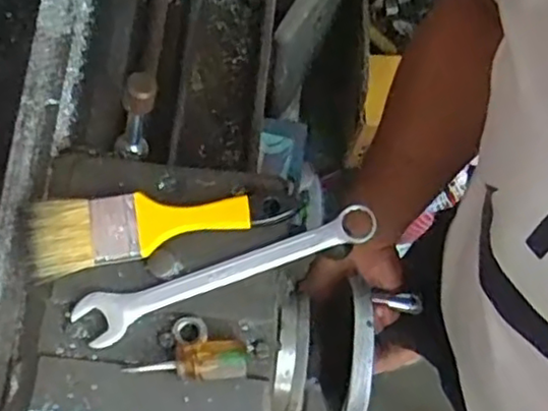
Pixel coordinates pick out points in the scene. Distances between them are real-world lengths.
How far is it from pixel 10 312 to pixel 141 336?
4.38 inches

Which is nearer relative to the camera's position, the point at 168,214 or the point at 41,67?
the point at 168,214

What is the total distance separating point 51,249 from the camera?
1.523 feet

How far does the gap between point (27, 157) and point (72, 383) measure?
0.189 m

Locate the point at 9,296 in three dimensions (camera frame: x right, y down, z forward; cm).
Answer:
(-20.2, 7.0, 50.6)

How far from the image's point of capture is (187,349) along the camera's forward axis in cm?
46.4

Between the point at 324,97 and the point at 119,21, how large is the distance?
84.7 cm

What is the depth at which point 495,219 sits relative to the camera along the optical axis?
13.82 inches

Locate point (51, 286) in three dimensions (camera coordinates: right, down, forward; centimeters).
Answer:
(-16.1, 5.8, 47.8)

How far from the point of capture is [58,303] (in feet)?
1.559

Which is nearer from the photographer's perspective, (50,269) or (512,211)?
(512,211)

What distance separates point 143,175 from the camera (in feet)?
1.664

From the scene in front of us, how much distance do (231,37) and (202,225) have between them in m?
0.455

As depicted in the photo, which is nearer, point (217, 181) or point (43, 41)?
point (217, 181)

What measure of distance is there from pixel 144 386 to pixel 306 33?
74.7 cm

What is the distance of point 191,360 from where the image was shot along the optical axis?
17.94 inches

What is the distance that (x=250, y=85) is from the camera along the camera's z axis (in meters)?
0.863

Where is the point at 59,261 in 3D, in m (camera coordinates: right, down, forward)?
(-0.150, 0.039, 0.464)

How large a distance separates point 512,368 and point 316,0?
727 mm

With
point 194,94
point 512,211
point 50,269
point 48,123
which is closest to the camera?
point 512,211

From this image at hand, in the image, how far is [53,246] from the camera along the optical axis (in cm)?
46.5

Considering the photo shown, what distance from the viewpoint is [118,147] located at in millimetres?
520

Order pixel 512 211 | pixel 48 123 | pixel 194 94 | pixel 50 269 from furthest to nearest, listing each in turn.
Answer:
pixel 194 94 → pixel 48 123 → pixel 50 269 → pixel 512 211
